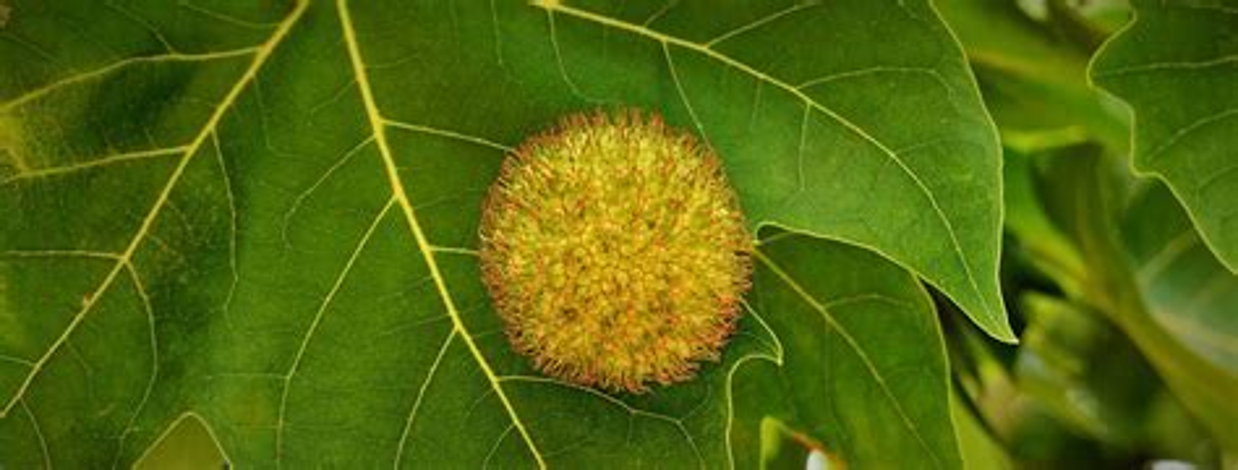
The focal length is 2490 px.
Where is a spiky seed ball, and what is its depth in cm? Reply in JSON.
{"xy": [615, 251], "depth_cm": 25.2}
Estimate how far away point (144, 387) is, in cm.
27.2
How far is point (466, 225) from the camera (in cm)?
27.2
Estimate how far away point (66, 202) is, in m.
0.269
